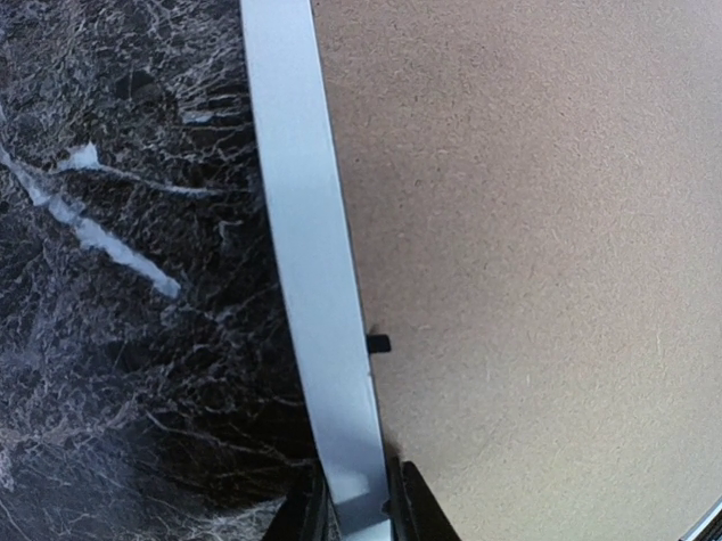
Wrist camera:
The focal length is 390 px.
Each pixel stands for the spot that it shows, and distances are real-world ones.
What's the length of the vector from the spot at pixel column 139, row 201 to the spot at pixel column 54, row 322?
About 3.9 cm apart.

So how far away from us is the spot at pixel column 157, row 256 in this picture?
I'd estimate 8.3 cm.

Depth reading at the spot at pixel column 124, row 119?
Roughly 7.7 cm from the viewpoint.

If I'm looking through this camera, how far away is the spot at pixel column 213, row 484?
9.3 cm from the camera.

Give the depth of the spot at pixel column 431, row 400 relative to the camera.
About 10.1 cm from the camera.

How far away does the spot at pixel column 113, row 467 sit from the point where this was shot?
It's 8.4 cm away.

